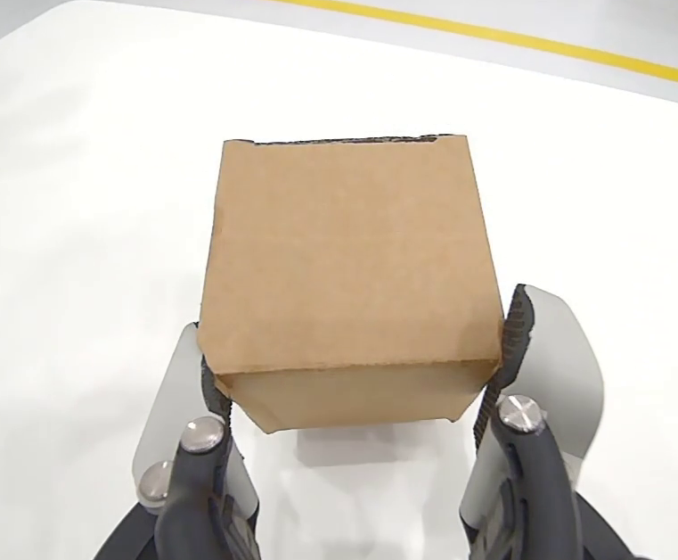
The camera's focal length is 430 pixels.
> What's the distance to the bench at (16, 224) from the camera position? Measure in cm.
33.0 cm
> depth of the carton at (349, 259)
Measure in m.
0.126 m
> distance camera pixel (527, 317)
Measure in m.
0.102 m
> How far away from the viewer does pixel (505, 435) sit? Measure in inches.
3.2 in
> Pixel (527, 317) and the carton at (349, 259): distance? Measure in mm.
52 mm
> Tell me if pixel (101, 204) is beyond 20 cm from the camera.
Yes
